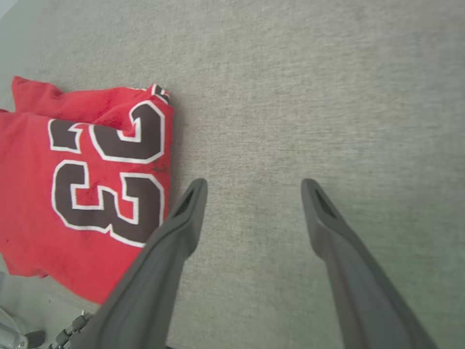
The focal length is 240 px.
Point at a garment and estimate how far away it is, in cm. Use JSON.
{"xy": [61, 163], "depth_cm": 14.9}
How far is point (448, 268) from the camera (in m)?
0.100
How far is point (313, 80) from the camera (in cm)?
13.1
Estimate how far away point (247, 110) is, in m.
0.144
